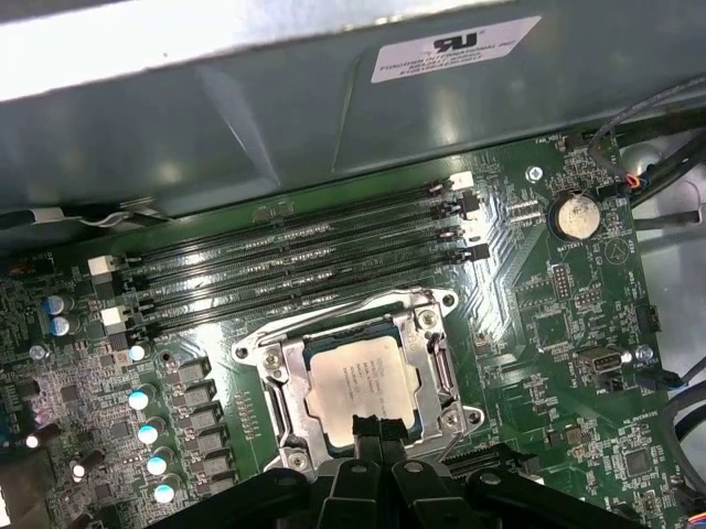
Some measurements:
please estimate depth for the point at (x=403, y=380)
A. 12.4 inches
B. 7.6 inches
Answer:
B. 7.6 inches
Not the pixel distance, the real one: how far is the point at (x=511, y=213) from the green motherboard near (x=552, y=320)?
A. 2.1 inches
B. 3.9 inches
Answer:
A. 2.1 inches
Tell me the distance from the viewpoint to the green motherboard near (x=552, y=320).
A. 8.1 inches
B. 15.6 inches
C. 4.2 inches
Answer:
A. 8.1 inches
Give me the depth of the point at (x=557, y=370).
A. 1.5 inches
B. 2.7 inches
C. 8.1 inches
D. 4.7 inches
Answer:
C. 8.1 inches
